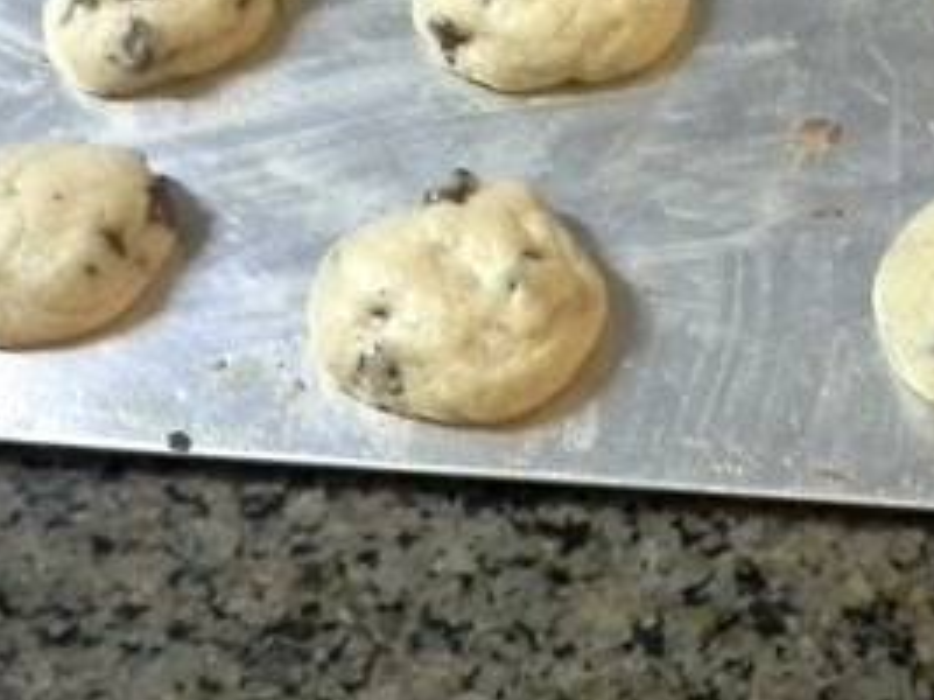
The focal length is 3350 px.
1. From the camera, how far is the round cookie at [456, 306]? Answer in a sentence.
That's 64.0 cm.
2. For a 2.7 cm opening, is the round cookie at [456, 306] narrow enough? Write 1 for yes and 0 for no.
0
